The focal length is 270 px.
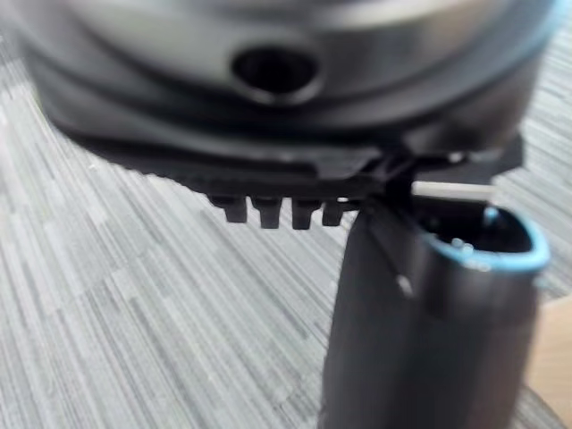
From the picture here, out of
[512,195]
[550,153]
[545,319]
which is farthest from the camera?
[550,153]

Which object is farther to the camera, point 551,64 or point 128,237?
point 551,64

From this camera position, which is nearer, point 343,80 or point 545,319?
point 343,80

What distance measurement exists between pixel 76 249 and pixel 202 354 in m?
0.433

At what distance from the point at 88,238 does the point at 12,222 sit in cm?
24.6

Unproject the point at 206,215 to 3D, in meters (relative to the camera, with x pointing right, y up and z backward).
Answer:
(-0.245, 0.043, -0.711)

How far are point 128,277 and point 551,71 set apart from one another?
1.657m

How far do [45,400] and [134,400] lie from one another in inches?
7.14

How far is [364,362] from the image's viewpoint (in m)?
0.064

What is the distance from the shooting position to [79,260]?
65.5 centimetres

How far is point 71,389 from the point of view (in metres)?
0.523

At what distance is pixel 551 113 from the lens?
0.905 meters

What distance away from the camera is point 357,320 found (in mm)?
68

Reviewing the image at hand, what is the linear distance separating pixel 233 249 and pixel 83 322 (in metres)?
0.356

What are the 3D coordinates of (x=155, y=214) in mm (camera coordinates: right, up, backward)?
(-382, 49, -717)

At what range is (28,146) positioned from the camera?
840 mm

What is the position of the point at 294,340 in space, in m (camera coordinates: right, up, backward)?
(-0.006, -0.231, -0.565)

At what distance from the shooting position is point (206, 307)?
59.9cm

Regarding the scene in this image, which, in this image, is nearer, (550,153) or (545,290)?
(545,290)

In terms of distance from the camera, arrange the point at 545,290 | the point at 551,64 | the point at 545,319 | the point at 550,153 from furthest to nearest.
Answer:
the point at 551,64 > the point at 550,153 > the point at 545,290 > the point at 545,319

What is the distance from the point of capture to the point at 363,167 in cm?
5.4

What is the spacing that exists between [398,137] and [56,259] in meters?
0.871

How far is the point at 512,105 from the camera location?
0.148 ft
